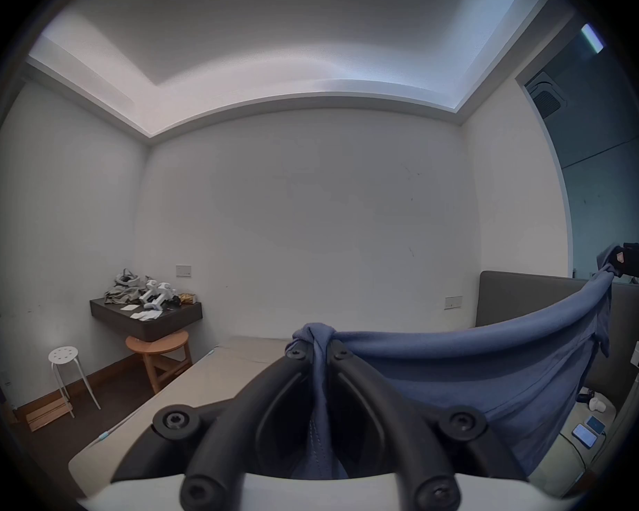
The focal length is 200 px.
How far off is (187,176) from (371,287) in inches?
70.64

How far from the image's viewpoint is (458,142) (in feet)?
4.235

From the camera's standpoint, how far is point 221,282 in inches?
54.20

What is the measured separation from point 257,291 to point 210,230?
0.611 meters

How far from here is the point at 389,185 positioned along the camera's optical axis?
1324 millimetres

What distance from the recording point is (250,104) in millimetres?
1229

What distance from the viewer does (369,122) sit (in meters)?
1.334

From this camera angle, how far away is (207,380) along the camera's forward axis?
754mm

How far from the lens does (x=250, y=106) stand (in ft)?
4.130

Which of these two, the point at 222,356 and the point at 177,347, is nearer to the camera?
the point at 177,347

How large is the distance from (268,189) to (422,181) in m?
1.165

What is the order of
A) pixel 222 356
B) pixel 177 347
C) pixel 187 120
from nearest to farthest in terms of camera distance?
pixel 177 347, pixel 222 356, pixel 187 120

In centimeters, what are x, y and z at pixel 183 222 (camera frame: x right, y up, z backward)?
(-114.9, 28.1, -139.1)

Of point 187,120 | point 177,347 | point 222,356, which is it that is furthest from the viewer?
point 187,120

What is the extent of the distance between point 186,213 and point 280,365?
1.758 metres

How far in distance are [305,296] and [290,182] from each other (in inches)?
32.26

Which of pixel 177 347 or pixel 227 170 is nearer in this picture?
pixel 177 347

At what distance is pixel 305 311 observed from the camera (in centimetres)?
134.4

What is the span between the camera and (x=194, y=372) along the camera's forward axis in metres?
0.795

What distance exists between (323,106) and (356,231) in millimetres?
1089

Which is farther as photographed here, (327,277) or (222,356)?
(327,277)

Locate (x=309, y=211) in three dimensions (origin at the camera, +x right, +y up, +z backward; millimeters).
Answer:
(-70, 311, -1350)

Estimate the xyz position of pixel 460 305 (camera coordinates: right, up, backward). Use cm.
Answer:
(112.9, -39.8, -128.6)
